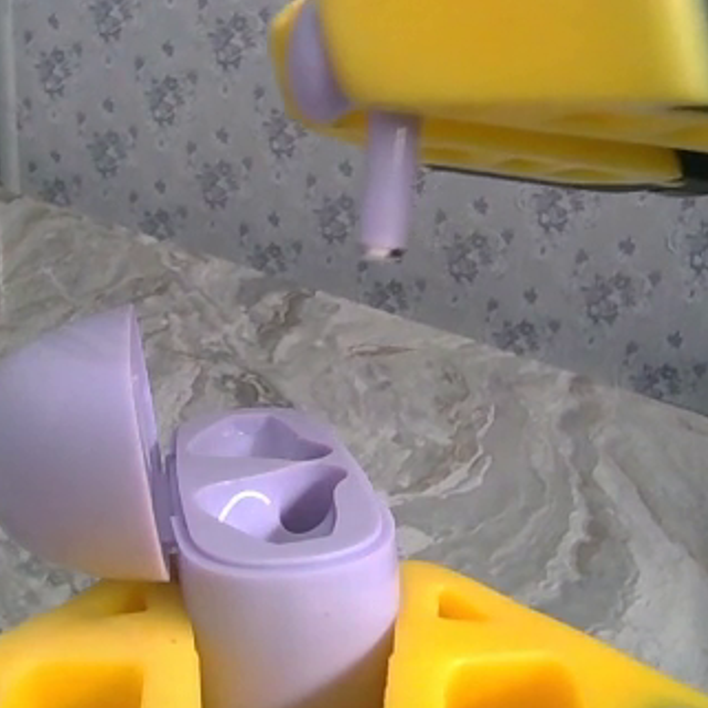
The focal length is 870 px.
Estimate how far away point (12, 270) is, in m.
0.68
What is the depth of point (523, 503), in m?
0.52
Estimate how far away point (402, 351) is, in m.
0.65
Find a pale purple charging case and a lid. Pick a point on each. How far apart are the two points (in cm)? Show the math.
Pale purple charging case: at (254, 510), depth ~ 8.4 cm
Lid: at (69, 470), depth ~ 7.2 cm
Gap across the image ~ 1.6 cm
Depth gap = 8.4 - 7.2 = 1.2 cm
Total distance = sqrt(gap across the image**2 + depth gap**2) = sqrt(1.6**2 + 1.2**2) = 2.0 cm
